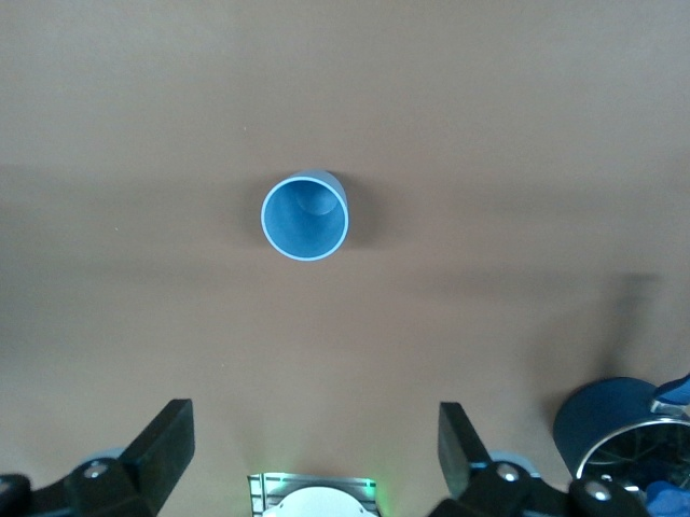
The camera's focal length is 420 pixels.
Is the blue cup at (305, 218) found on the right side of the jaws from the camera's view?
no
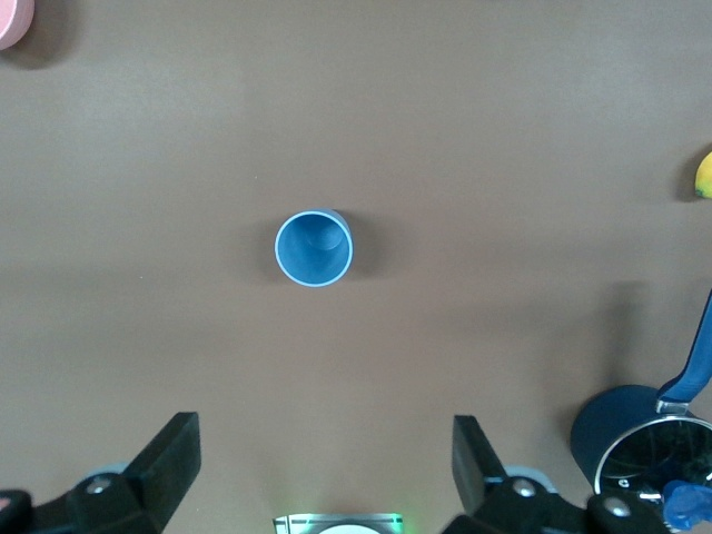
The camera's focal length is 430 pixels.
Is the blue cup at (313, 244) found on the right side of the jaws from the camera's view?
no
